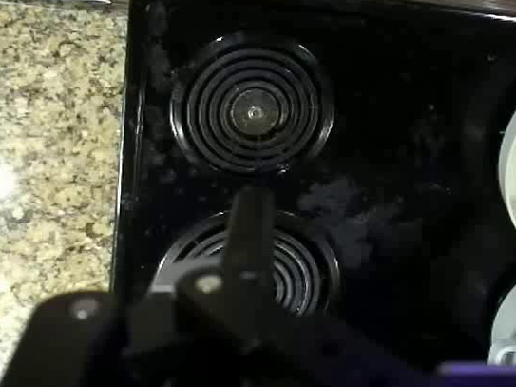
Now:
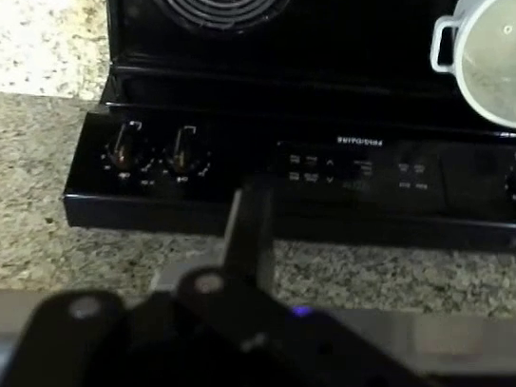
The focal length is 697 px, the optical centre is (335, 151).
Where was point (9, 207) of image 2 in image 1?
out of view
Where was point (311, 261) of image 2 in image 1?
out of view
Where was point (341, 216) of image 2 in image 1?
out of view
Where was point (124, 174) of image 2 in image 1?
out of view
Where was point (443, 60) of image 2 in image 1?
hidden
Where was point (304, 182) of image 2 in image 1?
out of view
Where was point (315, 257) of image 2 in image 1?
out of view
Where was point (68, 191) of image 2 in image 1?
out of view
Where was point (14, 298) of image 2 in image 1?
out of view
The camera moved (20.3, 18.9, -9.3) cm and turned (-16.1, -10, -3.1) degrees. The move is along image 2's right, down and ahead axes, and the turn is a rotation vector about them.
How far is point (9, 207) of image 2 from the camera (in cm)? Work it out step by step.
Same point in image 1: out of view, so can't triangulate
Depth by eye ≈ 94.4 cm
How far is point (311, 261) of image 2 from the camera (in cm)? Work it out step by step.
Same point in image 1: out of view, so can't triangulate
Depth by eye ≈ 93.7 cm
